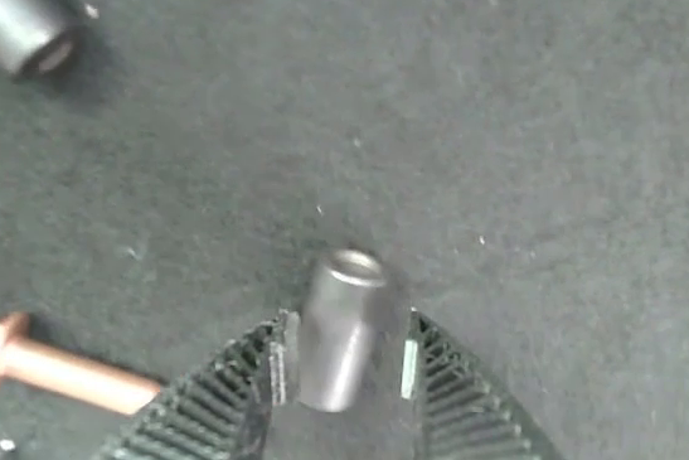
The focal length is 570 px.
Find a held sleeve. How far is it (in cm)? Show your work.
Position in the image: (339, 325)
Edges: (316, 408), (365, 253)
Span in pixels = sqrt((365 - 316)**2 + (408 - 253)**2) = 163 px
Physical span ~ 3.8 cm
Depth = focal length * physical span / span in pixels = 570 * 3.8 / 163 = 13.3 cm
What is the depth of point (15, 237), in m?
0.145
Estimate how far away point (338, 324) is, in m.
0.131
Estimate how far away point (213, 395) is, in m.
0.101
